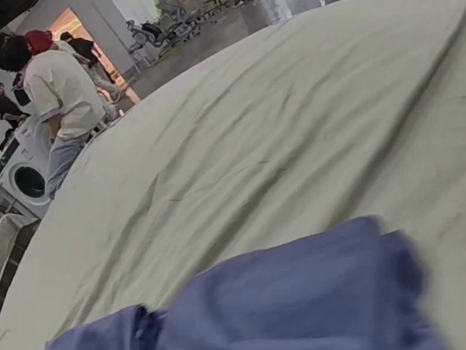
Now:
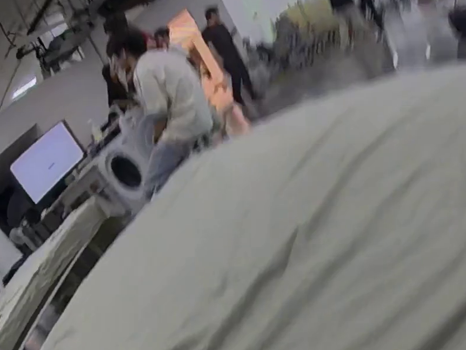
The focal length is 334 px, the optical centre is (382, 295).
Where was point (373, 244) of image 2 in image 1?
[207, 171]
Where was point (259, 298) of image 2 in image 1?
[130, 236]
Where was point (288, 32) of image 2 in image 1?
[172, 6]
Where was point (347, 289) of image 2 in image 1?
[186, 207]
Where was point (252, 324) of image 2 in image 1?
[126, 255]
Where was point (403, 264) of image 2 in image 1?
[224, 178]
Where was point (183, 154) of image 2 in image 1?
[78, 148]
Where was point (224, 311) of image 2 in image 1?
[108, 255]
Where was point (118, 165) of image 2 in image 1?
[21, 177]
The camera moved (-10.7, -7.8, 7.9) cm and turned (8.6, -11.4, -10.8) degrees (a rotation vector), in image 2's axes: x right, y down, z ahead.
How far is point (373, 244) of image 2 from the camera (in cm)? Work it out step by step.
In image 1: (207, 171)
Lens distortion: too large to triangulate
Depth ≈ 35.0 cm
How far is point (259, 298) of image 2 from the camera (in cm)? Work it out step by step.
In image 1: (130, 236)
Lens distortion: too large to triangulate
Depth ≈ 35.2 cm
